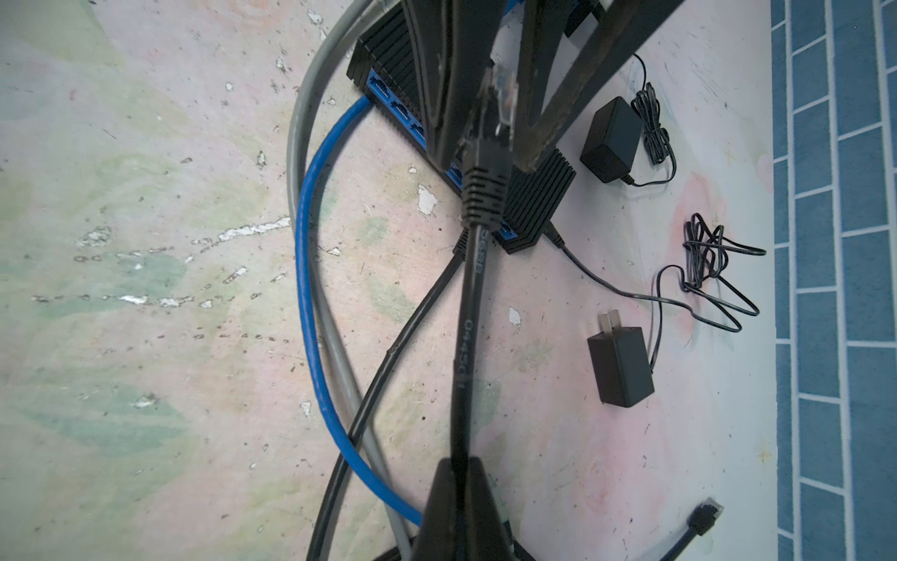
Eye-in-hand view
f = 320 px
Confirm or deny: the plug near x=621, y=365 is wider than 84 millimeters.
no
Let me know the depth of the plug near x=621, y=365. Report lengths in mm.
230 millimeters
